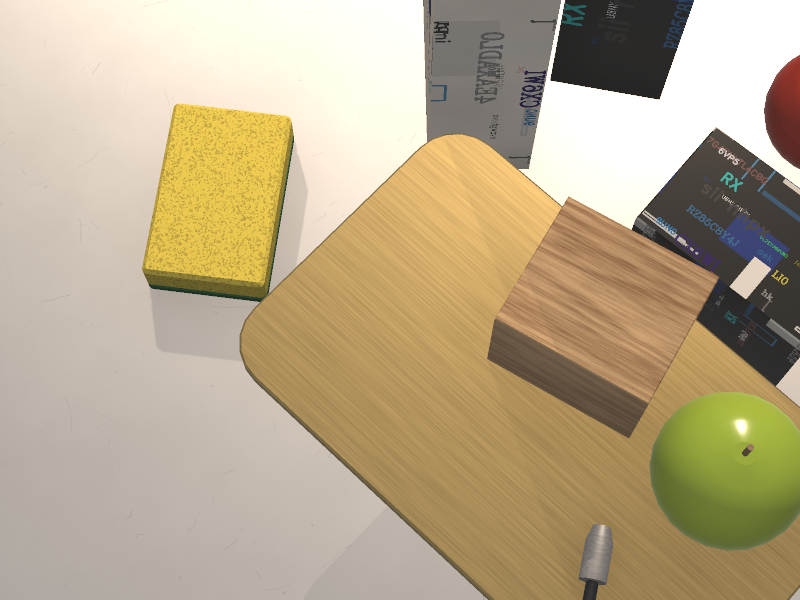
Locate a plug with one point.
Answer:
[596, 560]

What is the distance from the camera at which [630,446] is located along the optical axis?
67.7 cm

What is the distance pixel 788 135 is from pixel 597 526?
23.9 cm

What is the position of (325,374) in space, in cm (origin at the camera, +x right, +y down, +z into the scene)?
(-3.3, 3.3, 68.8)

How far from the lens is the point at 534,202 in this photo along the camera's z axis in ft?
2.348

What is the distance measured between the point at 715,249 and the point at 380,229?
0.153 m

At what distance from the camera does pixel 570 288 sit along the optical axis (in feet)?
2.102

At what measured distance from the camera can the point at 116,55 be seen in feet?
2.720

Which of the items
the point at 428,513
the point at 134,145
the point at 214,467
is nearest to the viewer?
the point at 428,513

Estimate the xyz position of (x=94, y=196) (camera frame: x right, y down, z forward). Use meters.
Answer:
(-0.159, -0.054, 0.802)

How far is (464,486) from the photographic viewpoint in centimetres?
67.1

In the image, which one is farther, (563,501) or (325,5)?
(325,5)

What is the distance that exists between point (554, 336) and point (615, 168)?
0.653 ft

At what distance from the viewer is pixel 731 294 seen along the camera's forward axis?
2.284ft

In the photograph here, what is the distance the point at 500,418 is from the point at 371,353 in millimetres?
65

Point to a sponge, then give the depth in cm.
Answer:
(219,202), 77.3 cm

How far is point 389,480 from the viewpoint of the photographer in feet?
2.205

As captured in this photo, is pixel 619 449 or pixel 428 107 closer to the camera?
pixel 619 449

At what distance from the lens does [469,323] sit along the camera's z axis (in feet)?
2.284
